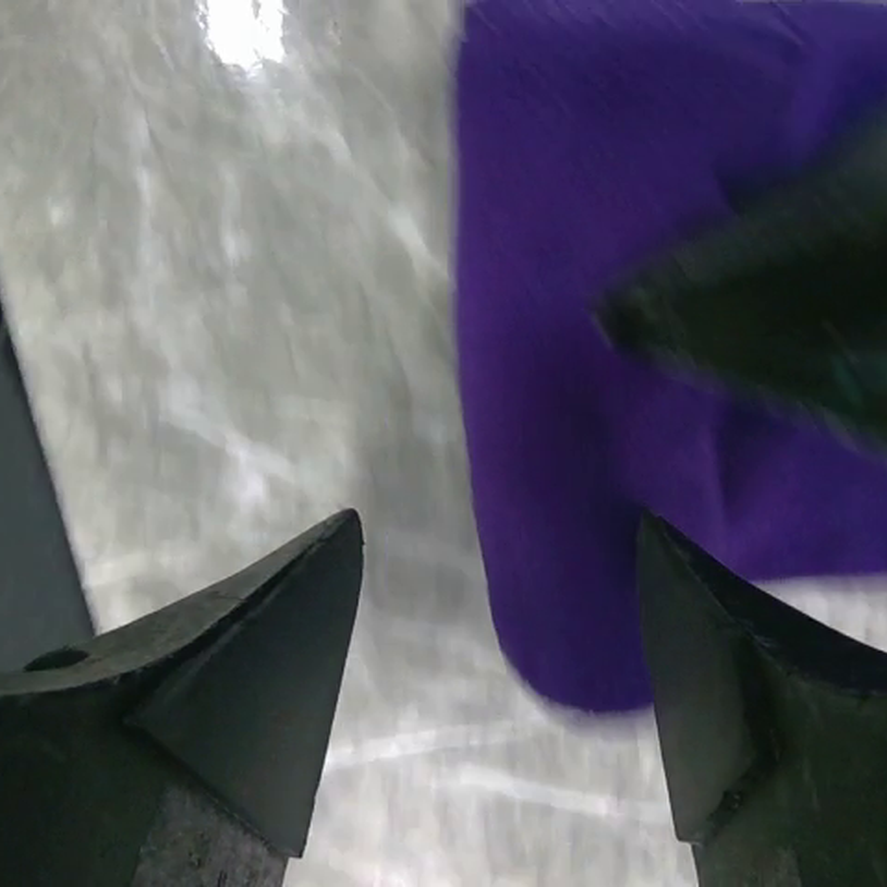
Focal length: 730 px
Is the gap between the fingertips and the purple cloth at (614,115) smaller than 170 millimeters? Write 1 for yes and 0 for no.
1

